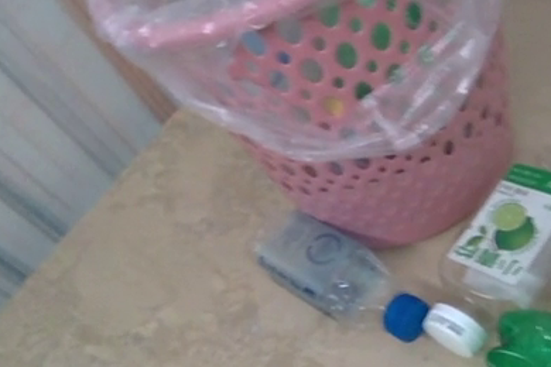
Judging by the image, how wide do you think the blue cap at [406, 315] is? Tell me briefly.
In reality, the blue cap at [406, 315] is 2.6 centimeters wide.

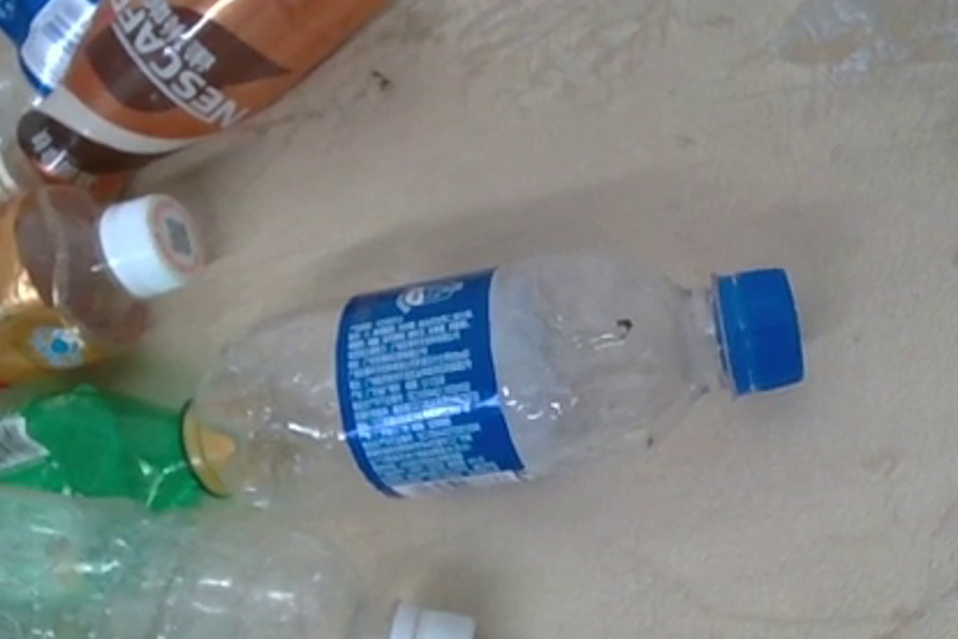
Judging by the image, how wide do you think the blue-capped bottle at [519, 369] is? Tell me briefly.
In reality, the blue-capped bottle at [519, 369] is 5.3 centimeters wide.

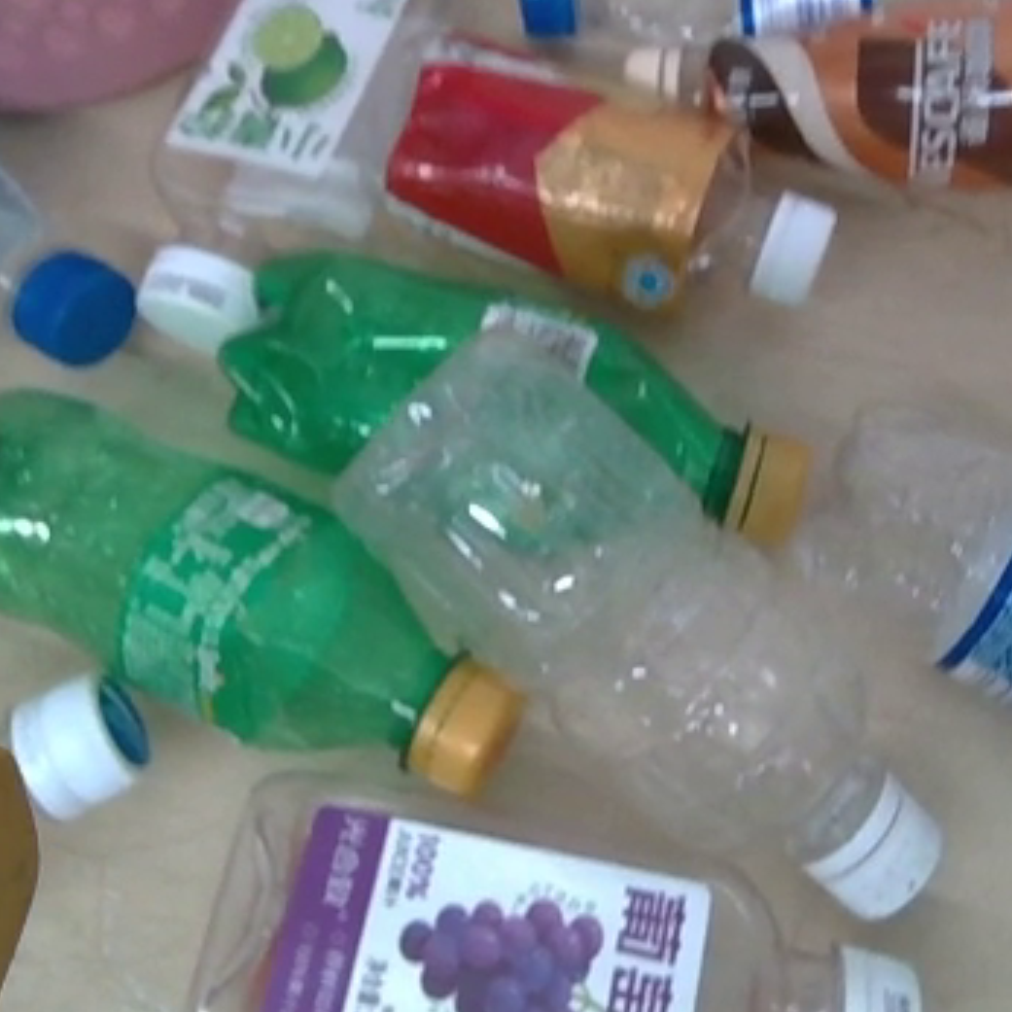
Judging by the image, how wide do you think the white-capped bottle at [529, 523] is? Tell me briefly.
In reality, the white-capped bottle at [529, 523] is 6.0 centimeters wide.

